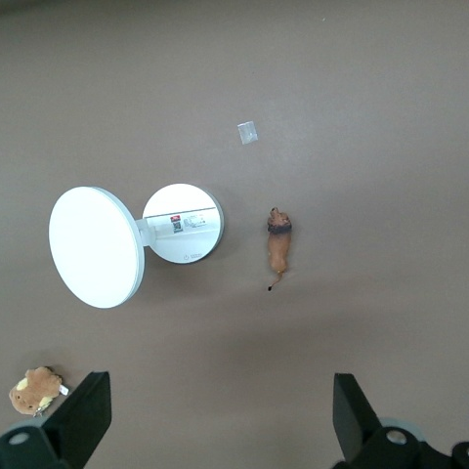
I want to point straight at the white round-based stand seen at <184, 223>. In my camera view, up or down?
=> up
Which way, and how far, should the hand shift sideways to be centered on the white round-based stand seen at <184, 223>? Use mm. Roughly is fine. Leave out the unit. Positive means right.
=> -83
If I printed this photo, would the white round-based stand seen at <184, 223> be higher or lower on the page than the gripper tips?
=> higher
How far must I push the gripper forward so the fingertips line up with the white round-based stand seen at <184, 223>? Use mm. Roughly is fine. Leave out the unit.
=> 398
